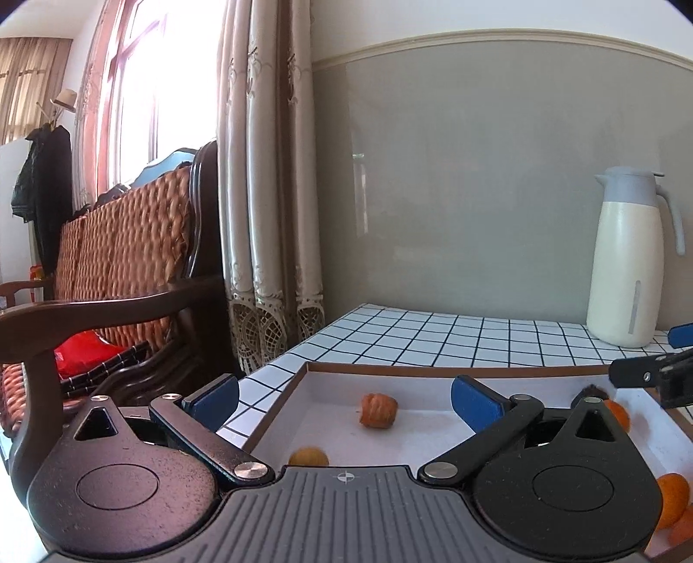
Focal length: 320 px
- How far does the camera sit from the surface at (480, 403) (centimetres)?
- 10.8 cm
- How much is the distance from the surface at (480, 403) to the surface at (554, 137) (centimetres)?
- 56.9 cm
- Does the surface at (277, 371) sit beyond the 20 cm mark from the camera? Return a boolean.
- True
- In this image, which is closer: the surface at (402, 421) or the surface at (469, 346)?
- The surface at (402, 421)
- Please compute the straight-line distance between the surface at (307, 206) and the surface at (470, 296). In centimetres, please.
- 35.8 cm
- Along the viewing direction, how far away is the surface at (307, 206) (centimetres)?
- 61.4 cm
